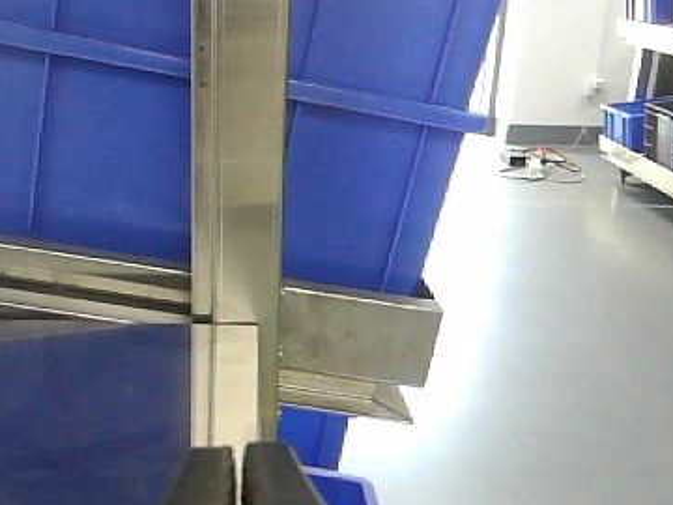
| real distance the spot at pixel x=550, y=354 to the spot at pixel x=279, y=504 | 107 inches |
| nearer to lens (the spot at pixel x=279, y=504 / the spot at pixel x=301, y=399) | the spot at pixel x=279, y=504 |
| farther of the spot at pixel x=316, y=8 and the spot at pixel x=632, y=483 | the spot at pixel x=632, y=483 |
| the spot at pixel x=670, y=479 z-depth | 84 inches |
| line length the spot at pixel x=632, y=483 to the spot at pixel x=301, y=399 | 62 inches |
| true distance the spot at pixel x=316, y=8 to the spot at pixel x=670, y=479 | 70 inches |
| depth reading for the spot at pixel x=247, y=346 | 24 inches |
